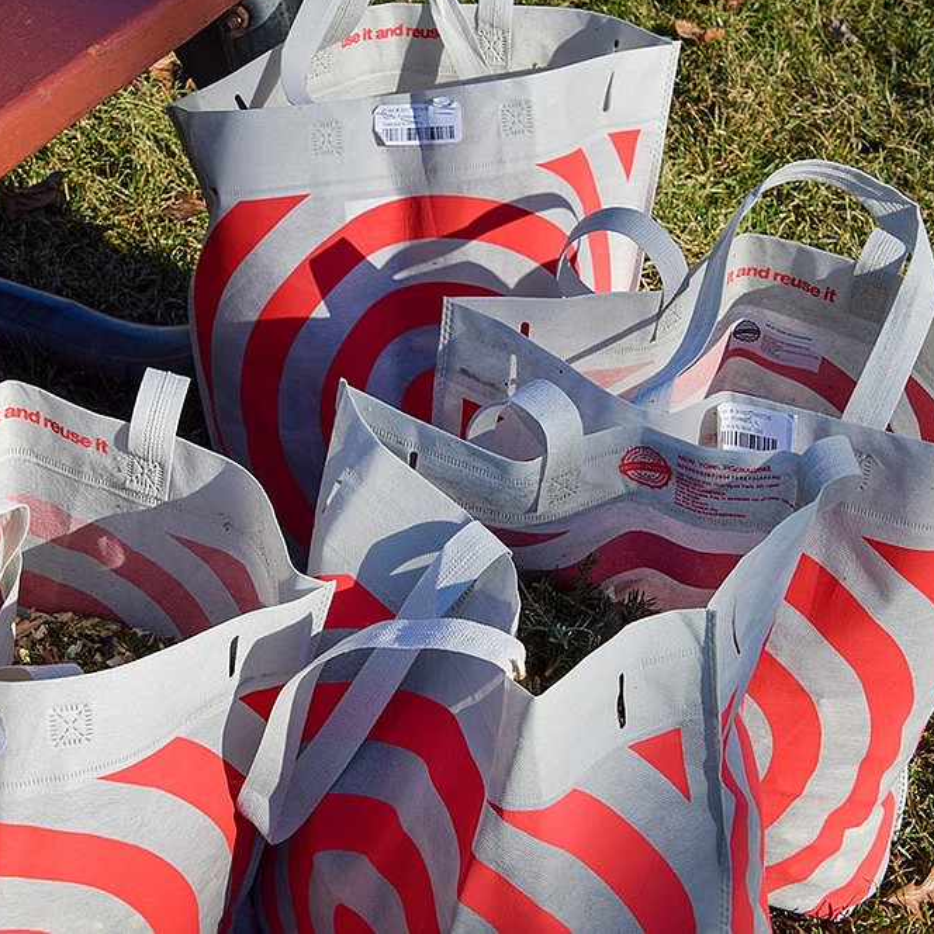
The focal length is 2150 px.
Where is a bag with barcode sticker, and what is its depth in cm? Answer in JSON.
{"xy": [858, 554], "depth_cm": 133.1}
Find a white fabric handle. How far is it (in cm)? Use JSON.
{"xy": [373, 688], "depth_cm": 122.9}
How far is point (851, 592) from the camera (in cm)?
134.7
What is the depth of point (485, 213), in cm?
150.2
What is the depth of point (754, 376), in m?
1.468
